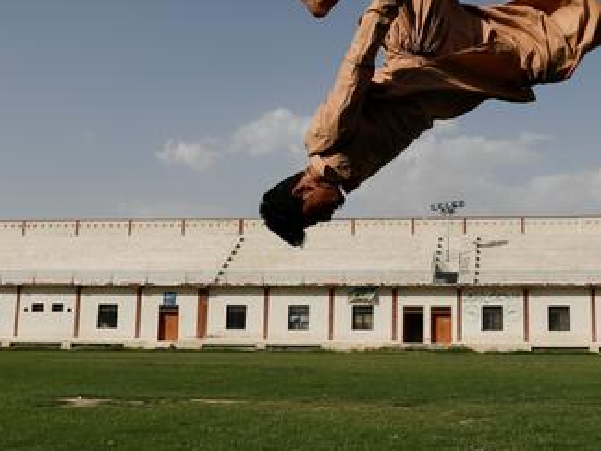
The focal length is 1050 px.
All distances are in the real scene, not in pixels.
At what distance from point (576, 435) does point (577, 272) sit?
164ft

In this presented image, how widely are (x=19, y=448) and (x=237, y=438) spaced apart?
119 inches

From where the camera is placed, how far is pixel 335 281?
2561 inches

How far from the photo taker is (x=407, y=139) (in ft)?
21.0

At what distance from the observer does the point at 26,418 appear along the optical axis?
19.2 m

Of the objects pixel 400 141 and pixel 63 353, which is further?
pixel 63 353

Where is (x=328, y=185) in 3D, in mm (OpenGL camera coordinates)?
(173, 240, -6279)

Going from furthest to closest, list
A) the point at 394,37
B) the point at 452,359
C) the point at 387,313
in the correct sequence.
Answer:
the point at 387,313
the point at 452,359
the point at 394,37

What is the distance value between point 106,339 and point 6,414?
4820 centimetres

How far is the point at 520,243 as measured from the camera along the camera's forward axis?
230 feet

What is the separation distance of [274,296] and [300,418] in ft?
154

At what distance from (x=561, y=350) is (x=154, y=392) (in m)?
39.1

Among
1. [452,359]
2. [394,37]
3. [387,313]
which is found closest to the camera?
[394,37]

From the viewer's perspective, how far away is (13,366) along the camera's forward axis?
1580 inches

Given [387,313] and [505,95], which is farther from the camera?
[387,313]

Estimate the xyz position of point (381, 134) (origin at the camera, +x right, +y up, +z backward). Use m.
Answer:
(0.49, 0.55, -6.24)

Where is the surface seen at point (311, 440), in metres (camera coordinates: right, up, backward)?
(0.20, -3.13, -15.75)

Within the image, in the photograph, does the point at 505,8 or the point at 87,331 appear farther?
the point at 87,331

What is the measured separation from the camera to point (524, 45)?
6.21m

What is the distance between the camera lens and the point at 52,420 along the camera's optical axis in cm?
1887

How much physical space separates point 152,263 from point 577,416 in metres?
55.2

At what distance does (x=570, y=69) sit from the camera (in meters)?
6.21

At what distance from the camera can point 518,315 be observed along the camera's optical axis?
62.7 m
